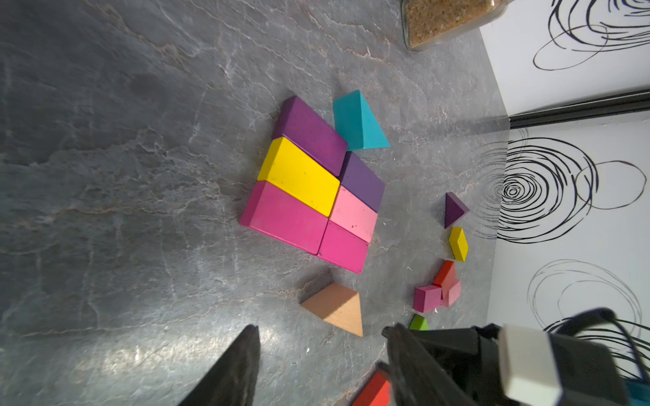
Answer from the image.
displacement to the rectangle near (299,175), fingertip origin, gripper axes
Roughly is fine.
0.02 m to the left, then 0.03 m up, then 0.09 m forward
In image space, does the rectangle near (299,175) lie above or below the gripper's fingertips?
above
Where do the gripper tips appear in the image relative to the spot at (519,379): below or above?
above
